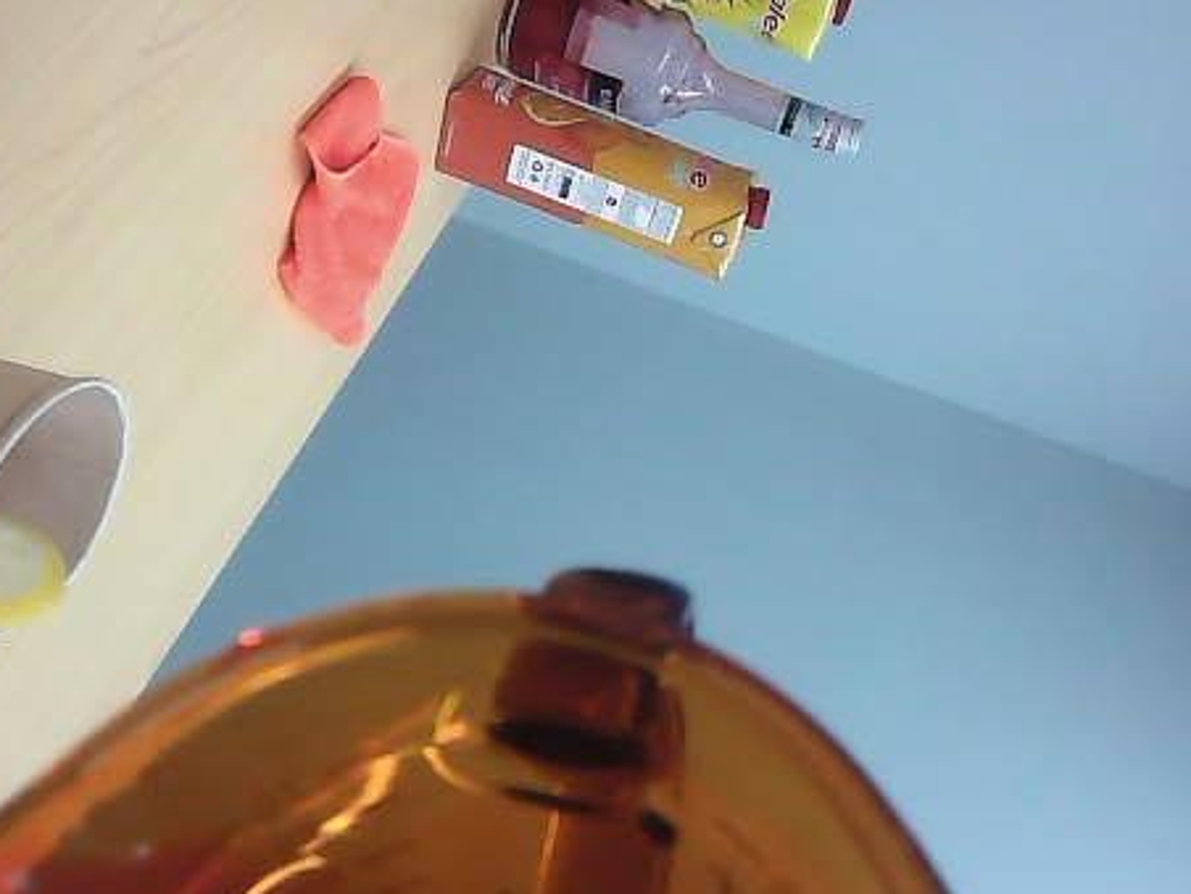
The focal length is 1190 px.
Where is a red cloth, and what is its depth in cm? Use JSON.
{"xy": [357, 196], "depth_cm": 68.4}
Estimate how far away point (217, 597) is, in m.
1.908
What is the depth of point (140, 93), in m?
0.477
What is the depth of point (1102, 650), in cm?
222.6
